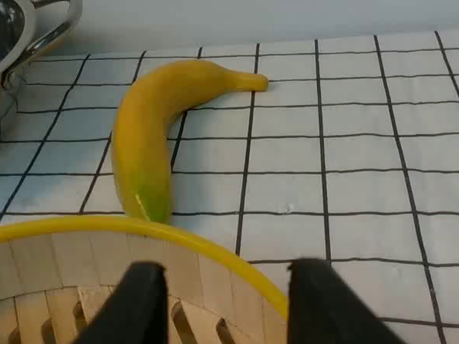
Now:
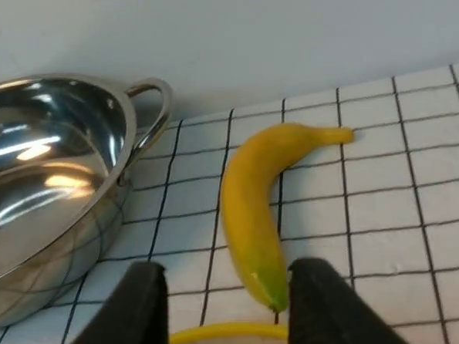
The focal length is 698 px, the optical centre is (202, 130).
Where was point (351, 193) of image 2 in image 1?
[255, 136]
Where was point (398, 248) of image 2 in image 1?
[294, 190]
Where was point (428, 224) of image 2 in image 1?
[329, 171]
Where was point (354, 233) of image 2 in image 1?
[251, 173]
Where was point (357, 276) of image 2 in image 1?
[247, 212]
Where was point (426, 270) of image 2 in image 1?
[320, 212]
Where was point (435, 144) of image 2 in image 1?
[348, 101]
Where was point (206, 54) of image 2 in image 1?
out of view
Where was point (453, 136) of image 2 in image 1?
[367, 96]
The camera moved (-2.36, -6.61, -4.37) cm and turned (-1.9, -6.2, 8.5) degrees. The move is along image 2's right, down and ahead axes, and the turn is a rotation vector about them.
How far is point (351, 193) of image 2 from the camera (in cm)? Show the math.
In image 1: (255, 136)
Lens distortion: small
Corrected for the turn = (255, 136) rotated by (1.9, 6.2, -8.5) degrees = (330, 99)
Shift in y = 99 - 193 = -94 px
Pixels from centre = 99 - 130 = -31 px
Depth = (focal length * move down - pixels from centre * move ahead) / shift = (698 * (-6.61) - (-31) * (-4.37)) / (-94) = (-4613.78 - 135.47) / (-94) = -4749.25 / (-94) = 50.5 cm
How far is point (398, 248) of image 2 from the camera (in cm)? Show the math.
In image 1: (294, 190)
Lens distortion: small
Corrected for the turn = (294, 190) rotated by (1.9, 6.2, -8.5) degrees = (378, 148)
Shift in y = 148 - 248 = -100 px
Pixels from centre = 148 - 130 = 18 px
Depth = (focal length * move down - pixels from centre * move ahead) / shift = (698 * (-6.61) - 18 * (-4.37)) / (-100) = (-4613.78 - (-78.66)) / (-100) = -4535.12 / (-100) = 45.4 cm
